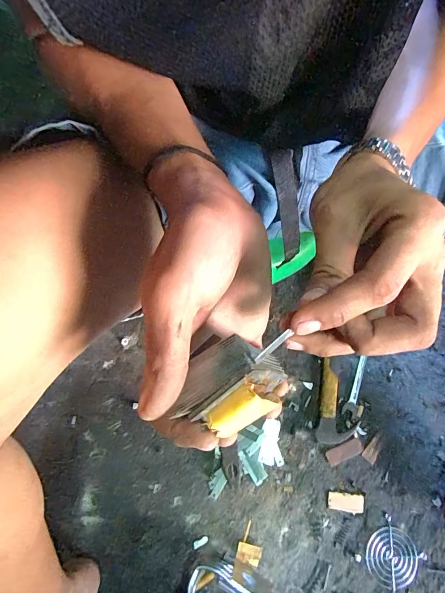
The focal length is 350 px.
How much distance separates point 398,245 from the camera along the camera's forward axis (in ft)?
0.552

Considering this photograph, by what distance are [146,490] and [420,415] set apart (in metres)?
0.443

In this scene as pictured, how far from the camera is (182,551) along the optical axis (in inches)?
19.28

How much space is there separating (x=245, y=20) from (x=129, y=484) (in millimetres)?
566

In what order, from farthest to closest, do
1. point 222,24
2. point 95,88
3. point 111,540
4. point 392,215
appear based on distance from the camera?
point 111,540
point 95,88
point 222,24
point 392,215

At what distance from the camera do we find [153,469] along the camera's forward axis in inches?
21.17

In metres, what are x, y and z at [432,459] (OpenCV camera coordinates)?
(0.333, 0.258, 0.514)

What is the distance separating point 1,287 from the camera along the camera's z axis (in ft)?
0.571

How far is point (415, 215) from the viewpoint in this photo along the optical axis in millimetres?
170

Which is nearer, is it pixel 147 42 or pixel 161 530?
pixel 147 42

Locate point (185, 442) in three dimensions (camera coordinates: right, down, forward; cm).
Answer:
(-1.9, 8.0, 19.3)

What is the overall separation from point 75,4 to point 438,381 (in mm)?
640

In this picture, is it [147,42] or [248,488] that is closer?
[147,42]

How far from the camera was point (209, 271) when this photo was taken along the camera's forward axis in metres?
0.175

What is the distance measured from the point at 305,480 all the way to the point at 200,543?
17.0 cm

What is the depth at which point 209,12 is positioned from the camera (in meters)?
0.214

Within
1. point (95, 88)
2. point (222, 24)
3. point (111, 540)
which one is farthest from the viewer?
point (111, 540)

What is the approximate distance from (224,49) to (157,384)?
21.6 centimetres

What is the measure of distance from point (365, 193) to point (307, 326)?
0.087 meters

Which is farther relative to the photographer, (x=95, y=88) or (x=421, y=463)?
(x=421, y=463)

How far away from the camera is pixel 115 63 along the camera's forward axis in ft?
0.863

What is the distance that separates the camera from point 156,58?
242mm

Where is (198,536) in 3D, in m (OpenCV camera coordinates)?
(-0.030, 0.340, 0.494)
